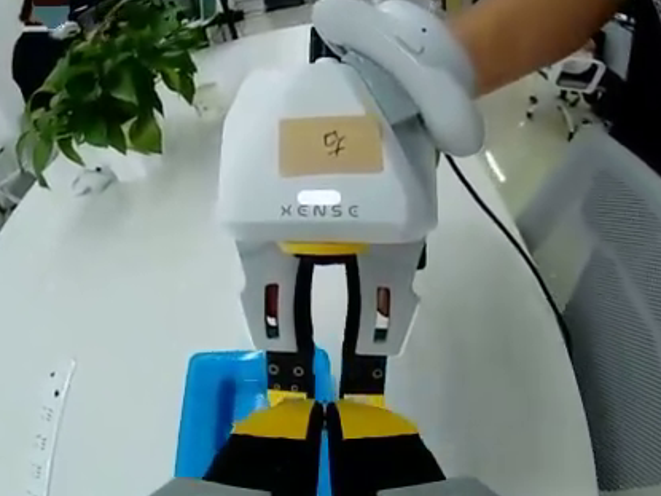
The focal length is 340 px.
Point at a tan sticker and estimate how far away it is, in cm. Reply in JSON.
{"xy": [317, 144], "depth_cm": 8.2}
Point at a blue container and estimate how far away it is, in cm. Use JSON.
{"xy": [225, 383], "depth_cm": 29.4}
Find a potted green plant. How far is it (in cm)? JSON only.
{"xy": [97, 99], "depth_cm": 40.9}
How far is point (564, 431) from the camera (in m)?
0.208
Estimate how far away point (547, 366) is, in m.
0.254
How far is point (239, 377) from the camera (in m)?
0.292
